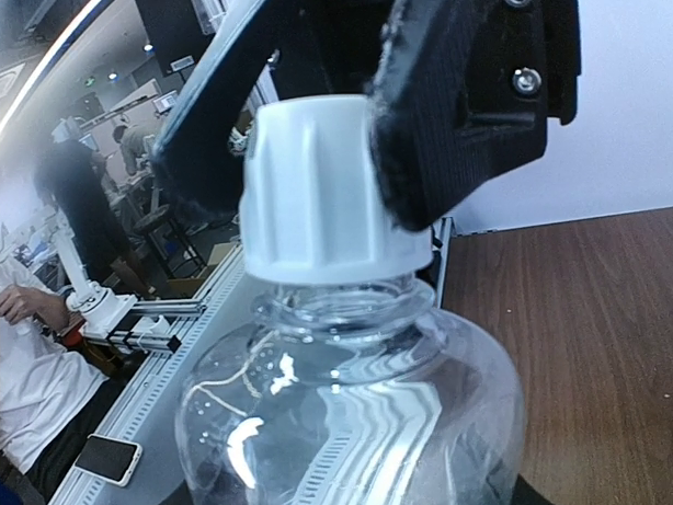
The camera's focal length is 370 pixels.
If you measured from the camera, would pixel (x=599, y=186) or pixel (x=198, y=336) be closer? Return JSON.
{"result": "pixel (x=599, y=186)"}
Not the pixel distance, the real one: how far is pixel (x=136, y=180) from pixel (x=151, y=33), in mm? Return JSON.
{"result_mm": 2781}
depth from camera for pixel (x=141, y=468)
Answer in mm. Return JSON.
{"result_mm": 450}
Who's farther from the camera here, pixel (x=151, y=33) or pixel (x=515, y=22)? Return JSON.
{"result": "pixel (x=151, y=33)"}
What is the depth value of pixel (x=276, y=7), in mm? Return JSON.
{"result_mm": 63}
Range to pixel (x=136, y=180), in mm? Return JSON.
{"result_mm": 3002}
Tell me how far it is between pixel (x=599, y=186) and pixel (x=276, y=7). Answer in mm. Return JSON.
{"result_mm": 690}
